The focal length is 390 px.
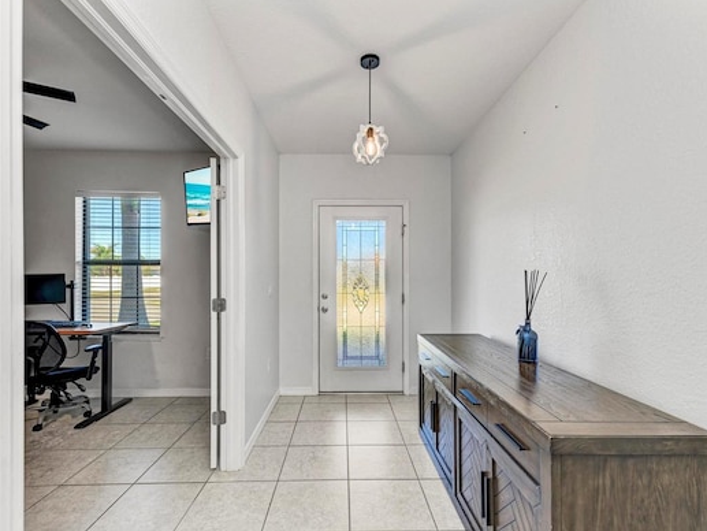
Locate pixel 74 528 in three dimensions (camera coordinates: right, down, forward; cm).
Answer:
(-141, 133, 191)

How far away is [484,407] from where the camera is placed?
1649 millimetres

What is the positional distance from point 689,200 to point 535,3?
121 centimetres

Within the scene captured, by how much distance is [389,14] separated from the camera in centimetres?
195

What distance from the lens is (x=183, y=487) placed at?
2282 mm

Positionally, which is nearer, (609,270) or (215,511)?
(609,270)

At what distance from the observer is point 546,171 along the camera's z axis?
87.1 inches

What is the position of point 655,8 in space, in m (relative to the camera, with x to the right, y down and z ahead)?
(1.09, -0.93, 1.45)

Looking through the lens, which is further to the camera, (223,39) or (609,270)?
(223,39)

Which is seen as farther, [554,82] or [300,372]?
[300,372]

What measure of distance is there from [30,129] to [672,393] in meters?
4.81

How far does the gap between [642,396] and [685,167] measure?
2.71 ft

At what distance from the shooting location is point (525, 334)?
6.78 ft

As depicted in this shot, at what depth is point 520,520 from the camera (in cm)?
131

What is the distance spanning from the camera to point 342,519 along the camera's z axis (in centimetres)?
198

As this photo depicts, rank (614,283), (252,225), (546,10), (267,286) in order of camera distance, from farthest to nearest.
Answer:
(267,286), (252,225), (546,10), (614,283)

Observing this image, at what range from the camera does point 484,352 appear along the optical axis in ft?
7.70

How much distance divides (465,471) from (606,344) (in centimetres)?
89

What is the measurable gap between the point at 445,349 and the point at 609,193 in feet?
3.99

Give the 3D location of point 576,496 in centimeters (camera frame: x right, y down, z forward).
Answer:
(63, 65, 109)

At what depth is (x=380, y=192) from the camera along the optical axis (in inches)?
164

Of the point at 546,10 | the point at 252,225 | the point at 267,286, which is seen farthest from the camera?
the point at 267,286

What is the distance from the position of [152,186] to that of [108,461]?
2.67m
